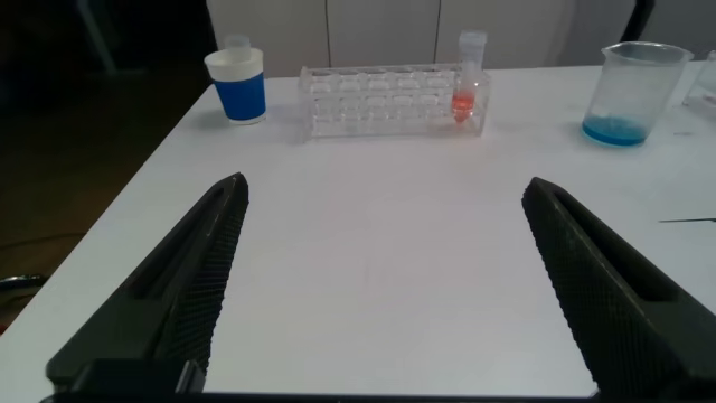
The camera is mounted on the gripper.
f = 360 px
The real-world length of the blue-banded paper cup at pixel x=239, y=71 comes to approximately 4.1 inches.
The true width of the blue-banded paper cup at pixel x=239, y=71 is 2.5 inches.
